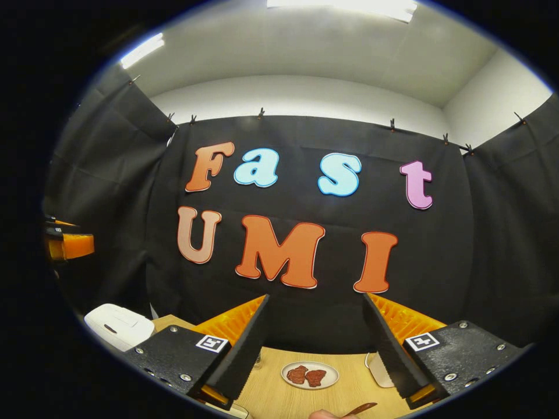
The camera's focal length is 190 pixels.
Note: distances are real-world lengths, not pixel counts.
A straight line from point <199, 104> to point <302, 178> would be 155.0 centimeters long.
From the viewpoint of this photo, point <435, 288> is 56.3 centimeters away.
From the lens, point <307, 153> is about 89.8 centimeters away.
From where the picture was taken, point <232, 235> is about 85.8 centimeters away.
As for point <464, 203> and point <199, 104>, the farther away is point <199, 104>.
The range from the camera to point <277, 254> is 79.2 centimeters.
